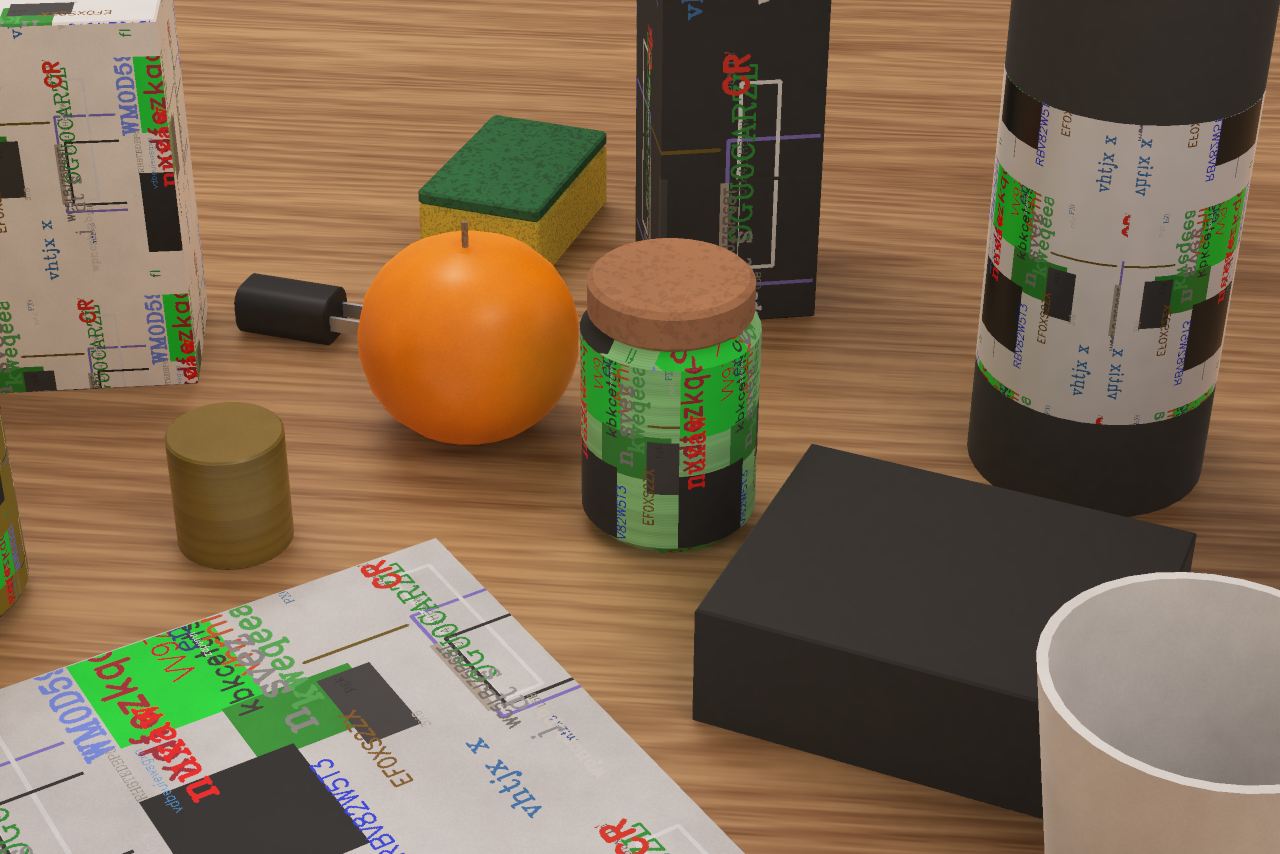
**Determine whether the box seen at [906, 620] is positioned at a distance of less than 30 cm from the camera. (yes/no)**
No.

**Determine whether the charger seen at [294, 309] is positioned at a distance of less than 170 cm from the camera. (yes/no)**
Yes.

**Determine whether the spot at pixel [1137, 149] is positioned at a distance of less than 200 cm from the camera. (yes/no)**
Yes.

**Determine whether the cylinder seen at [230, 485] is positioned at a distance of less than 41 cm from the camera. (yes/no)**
No.

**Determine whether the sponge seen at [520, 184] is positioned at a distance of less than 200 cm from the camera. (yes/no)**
Yes.

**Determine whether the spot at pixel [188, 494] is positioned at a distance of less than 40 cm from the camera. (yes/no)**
No.

